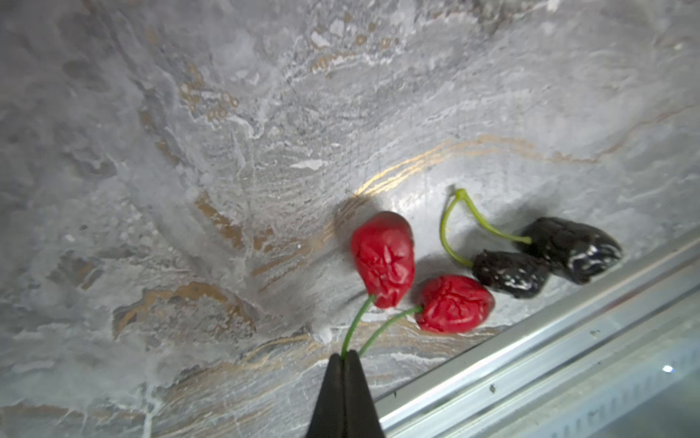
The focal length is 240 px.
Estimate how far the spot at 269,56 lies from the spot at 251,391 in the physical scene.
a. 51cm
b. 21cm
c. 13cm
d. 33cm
c
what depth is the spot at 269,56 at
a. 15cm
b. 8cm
b
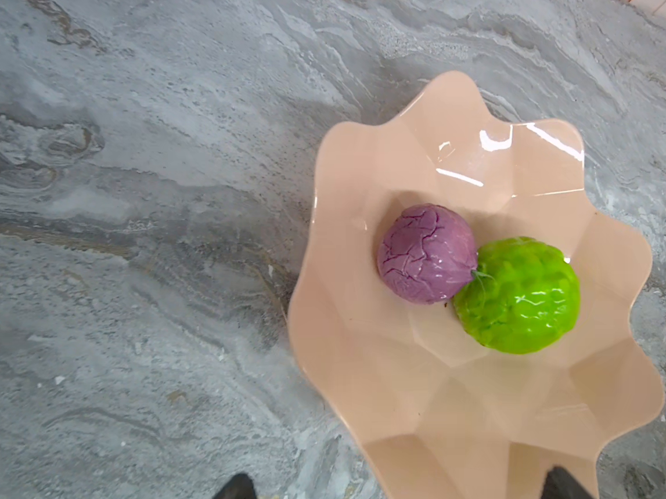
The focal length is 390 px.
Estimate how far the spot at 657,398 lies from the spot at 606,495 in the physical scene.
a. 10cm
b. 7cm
a
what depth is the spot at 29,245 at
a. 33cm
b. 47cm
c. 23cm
c
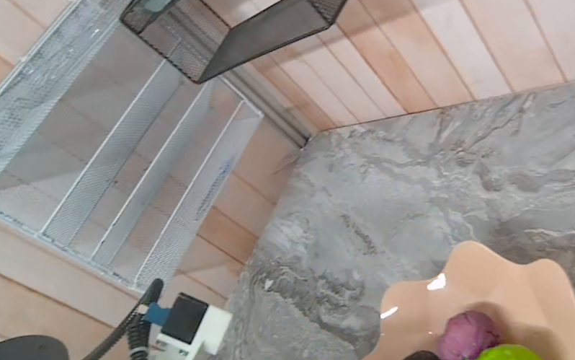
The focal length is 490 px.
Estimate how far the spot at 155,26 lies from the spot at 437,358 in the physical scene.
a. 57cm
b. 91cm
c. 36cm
a
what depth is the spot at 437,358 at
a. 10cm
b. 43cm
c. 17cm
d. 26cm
b
